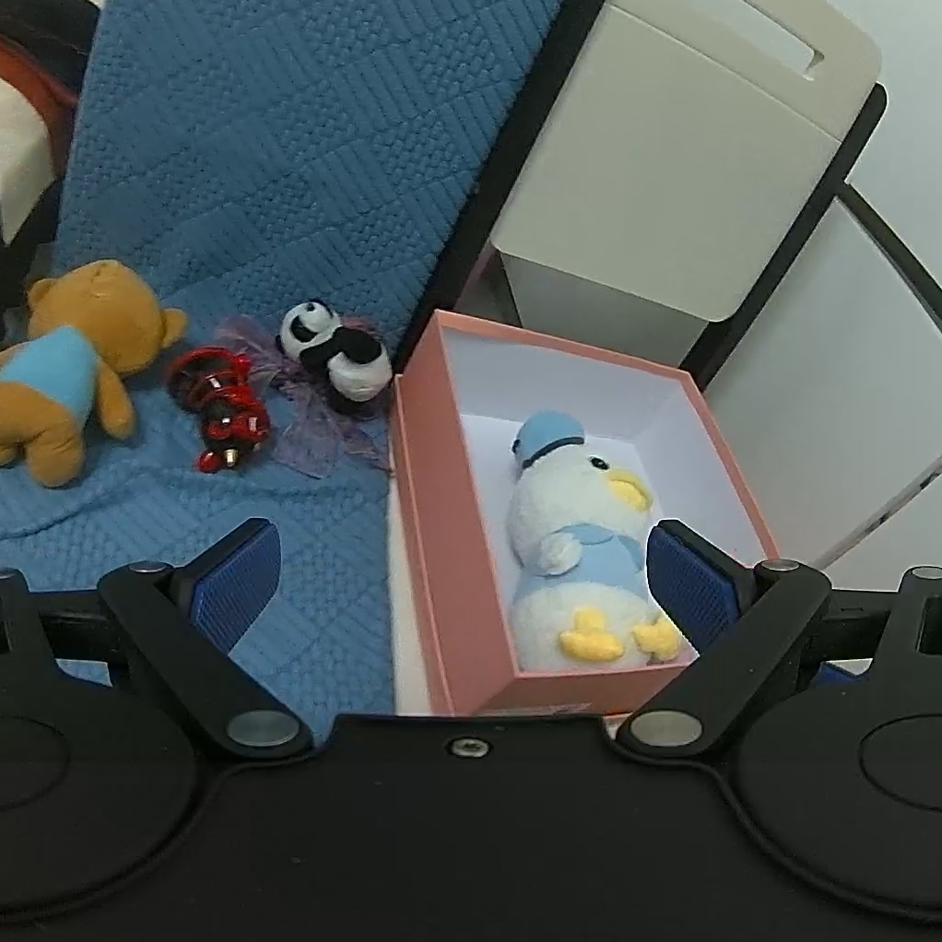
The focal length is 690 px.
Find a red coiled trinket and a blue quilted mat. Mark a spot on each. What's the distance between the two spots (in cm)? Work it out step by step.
Red coiled trinket: pixel (220, 395), depth: about 52.1 cm
Blue quilted mat: pixel (324, 105), depth: about 49.6 cm
Gap in the image plane: about 23.8 cm
Depth gap = 52.1 - 49.6 = 2.5 cm
Straight-line distance = sqrt(gap in the image plane^2 + depth gap^2) = sqrt(23.8^2 + 2.5^2) = 23.9 cm
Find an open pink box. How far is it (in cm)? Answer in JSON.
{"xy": [421, 511], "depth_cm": 54.4}
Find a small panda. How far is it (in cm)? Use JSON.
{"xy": [334, 359], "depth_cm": 57.3}
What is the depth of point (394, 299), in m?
0.617
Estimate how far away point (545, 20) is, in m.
0.466
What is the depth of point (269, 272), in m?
0.582
